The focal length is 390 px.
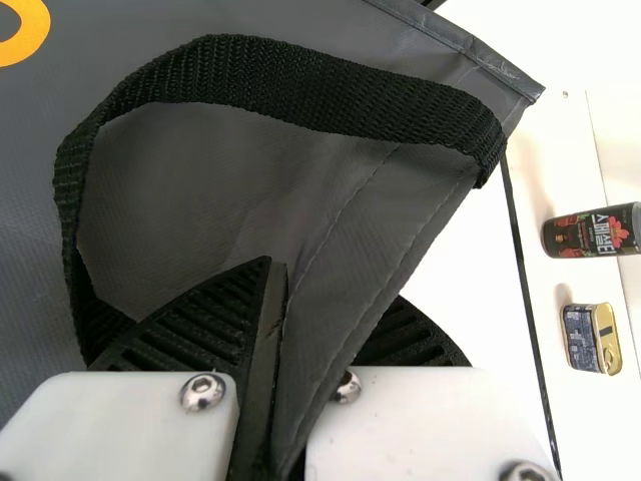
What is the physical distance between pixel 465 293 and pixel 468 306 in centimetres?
1.6

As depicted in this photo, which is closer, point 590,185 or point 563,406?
point 563,406

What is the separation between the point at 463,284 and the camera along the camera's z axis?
46.4cm

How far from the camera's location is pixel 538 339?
1.734ft

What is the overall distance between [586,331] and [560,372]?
68 mm

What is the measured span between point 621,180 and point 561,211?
178 mm

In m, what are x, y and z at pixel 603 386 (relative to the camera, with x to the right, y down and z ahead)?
(0.437, 0.235, 0.597)

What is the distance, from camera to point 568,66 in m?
0.616

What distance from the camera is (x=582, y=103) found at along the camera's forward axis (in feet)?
2.302

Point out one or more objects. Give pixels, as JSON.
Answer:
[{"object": "bag", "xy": [190, 190]}]

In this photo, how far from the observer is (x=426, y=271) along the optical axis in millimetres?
435

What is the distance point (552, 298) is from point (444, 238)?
0.766 ft

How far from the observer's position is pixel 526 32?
1.660ft

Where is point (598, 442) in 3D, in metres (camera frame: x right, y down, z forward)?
(0.405, 0.303, 0.564)

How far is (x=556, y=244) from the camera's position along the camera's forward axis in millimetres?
558

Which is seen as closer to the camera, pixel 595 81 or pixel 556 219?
pixel 556 219

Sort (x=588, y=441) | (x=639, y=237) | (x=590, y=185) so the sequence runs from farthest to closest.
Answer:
(x=590, y=185)
(x=588, y=441)
(x=639, y=237)

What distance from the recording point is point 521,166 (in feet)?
1.859
